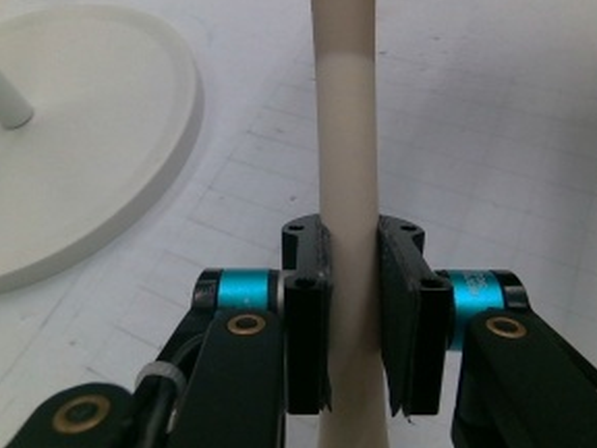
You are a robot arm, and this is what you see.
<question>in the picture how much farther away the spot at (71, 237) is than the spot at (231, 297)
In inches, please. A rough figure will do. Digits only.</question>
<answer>5</answer>
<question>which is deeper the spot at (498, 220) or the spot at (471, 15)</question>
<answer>spot at (471, 15)</answer>
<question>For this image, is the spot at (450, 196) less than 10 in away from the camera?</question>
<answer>Yes</answer>
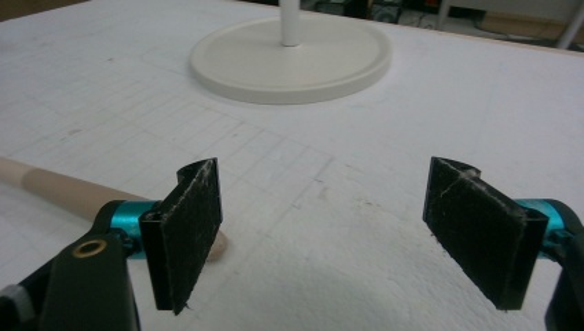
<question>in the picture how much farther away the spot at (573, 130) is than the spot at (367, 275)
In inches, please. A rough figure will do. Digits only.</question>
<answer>3</answer>
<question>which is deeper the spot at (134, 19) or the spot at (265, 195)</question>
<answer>spot at (134, 19)</answer>
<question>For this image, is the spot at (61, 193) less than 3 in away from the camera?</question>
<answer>No</answer>
